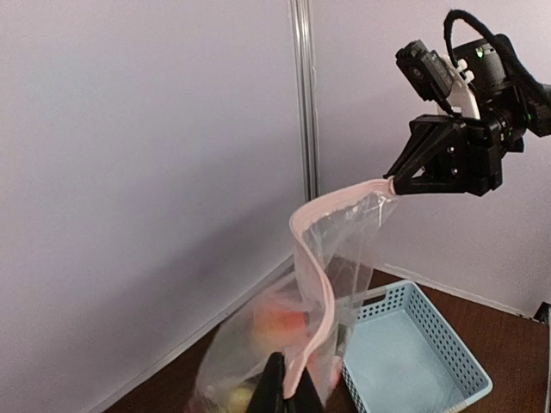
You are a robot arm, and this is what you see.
Report the depth value at the surface at [510, 210]. A rough figure will do.
493 mm
Checking: how far is the surface at [219, 188] from my camera right now? A rough figure will do.
582 mm
What depth does the camera see the surface at [157, 368] at? A rough figure will do.
509 mm
